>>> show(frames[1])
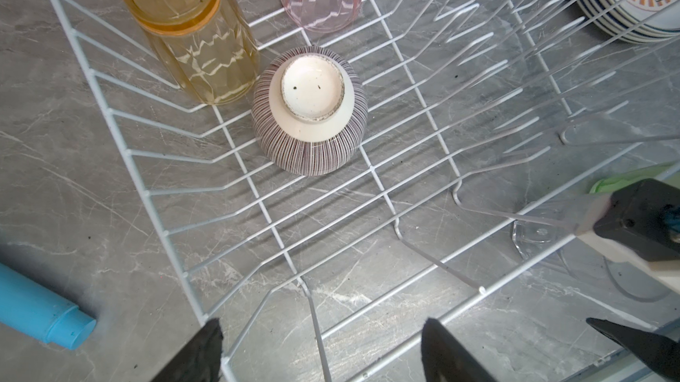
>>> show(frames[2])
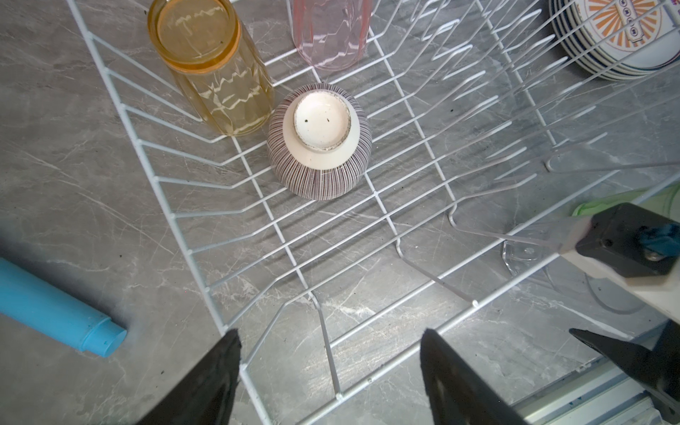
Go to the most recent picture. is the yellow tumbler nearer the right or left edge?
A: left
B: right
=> A
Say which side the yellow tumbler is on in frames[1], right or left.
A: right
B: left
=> B
